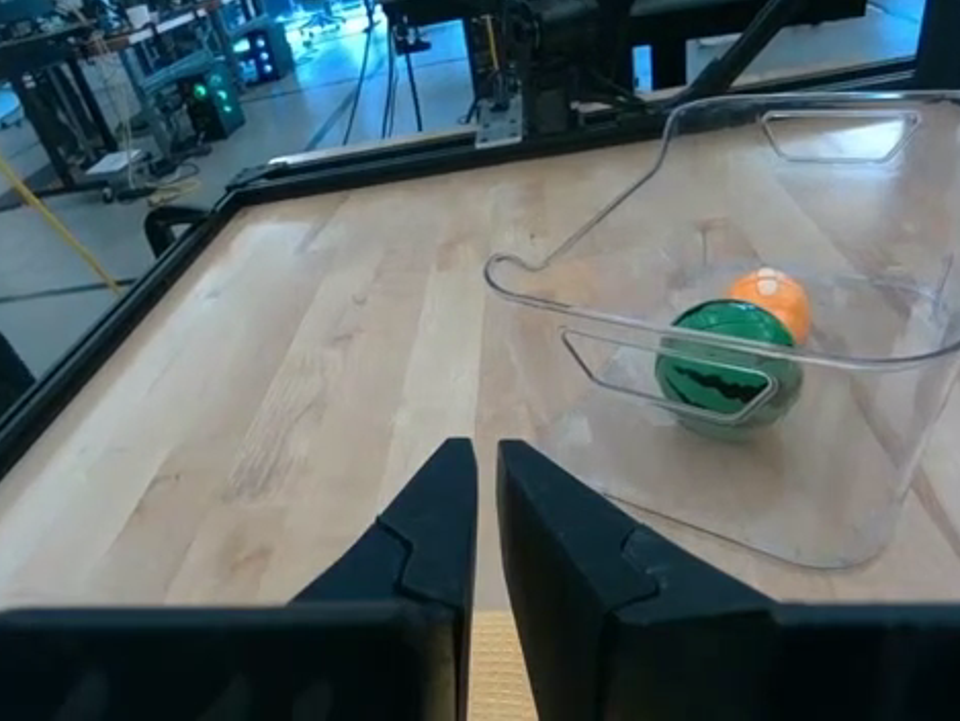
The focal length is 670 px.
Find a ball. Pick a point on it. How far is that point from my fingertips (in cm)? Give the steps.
Where the fingertips would meet: at (490, 474), depth ~ 11.0 cm
Ball: at (766, 287), depth ~ 36.0 cm
Ahead = object depth - fingertip depth = 36.0 - 11.0 = 25.0 cm
Right of the fingertips ~ 17.4 cm
Down from the fingertips ~ -5.8 cm
Total distance = sqrt(ahead**2 + right**2 + down**2) = sqrt(25.0**2 + 17.4**2 + (-5.8)**2) = 31.0 cm
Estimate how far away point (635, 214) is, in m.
0.54
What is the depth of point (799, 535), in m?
0.27
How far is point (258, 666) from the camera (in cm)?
3.5
